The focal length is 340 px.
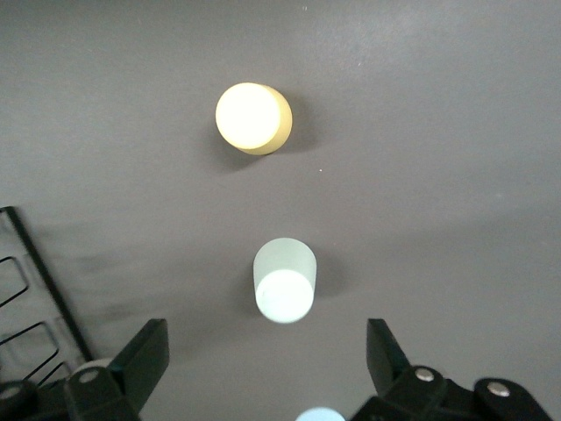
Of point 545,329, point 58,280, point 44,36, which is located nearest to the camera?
point 44,36

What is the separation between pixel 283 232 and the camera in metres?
0.41

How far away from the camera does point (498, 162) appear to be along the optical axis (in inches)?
15.50

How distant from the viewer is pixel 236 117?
0.30m

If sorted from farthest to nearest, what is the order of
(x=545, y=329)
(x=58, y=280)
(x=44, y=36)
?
(x=545, y=329)
(x=58, y=280)
(x=44, y=36)

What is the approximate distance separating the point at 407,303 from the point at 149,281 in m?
0.32

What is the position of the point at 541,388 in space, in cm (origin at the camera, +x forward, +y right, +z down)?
(45.9, 35.2, 24.0)

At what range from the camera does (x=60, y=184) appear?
390 mm

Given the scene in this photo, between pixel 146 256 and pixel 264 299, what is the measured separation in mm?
167

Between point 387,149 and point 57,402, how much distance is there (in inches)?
14.41

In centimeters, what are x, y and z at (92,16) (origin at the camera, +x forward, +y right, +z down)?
(35.4, -20.1, -20.6)

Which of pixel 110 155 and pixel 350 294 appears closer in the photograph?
pixel 110 155

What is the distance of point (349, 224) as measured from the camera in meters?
0.41

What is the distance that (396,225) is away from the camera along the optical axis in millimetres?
407

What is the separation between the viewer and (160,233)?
404 millimetres

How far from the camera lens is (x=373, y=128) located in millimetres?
383

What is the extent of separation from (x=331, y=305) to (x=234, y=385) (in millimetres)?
170

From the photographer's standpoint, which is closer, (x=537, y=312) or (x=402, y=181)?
(x=402, y=181)

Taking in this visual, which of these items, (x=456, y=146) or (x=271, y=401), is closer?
(x=456, y=146)

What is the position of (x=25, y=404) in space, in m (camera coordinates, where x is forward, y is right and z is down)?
(0.094, -0.072, 0.054)

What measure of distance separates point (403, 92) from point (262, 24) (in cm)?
17.1

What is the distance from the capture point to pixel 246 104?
0.29 m

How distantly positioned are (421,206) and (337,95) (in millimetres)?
164
